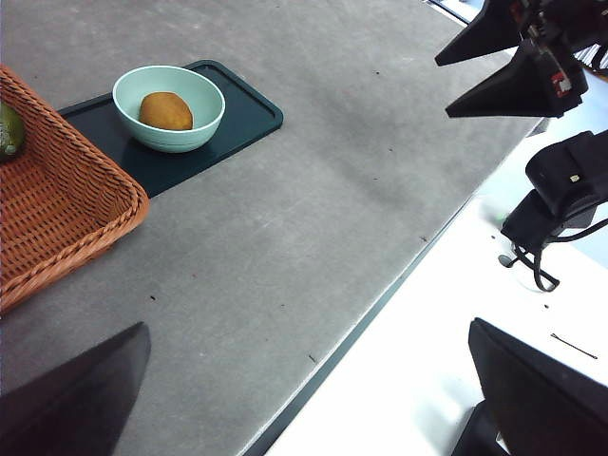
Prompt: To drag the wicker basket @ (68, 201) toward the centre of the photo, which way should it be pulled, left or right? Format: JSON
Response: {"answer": "right"}

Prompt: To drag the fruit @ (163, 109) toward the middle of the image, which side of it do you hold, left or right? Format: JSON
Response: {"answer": "right"}

